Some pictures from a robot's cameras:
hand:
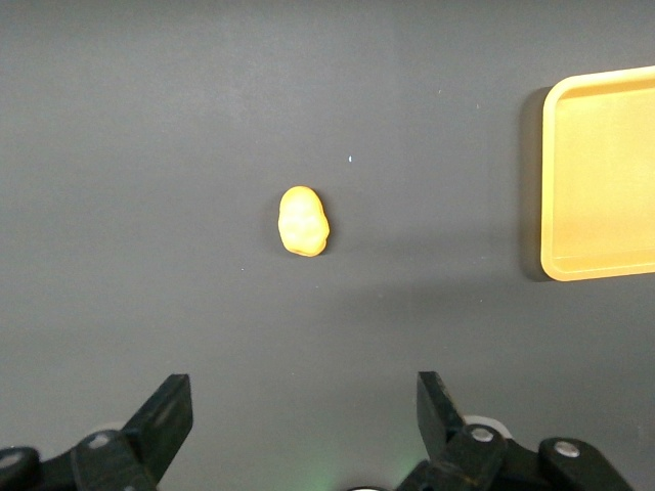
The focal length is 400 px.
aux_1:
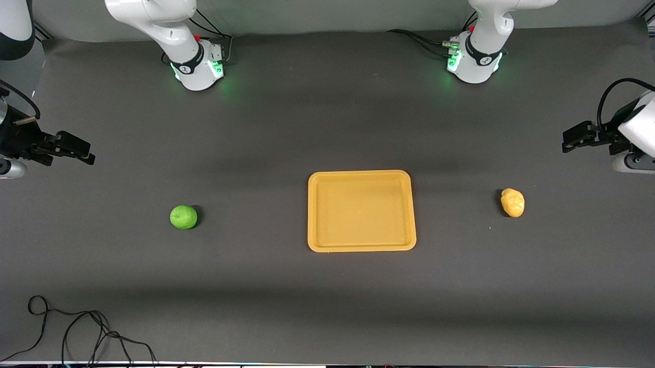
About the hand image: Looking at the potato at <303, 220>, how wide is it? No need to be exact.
6 centimetres
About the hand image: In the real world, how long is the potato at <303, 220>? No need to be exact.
10 centimetres
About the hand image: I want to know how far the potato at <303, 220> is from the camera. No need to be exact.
51 centimetres
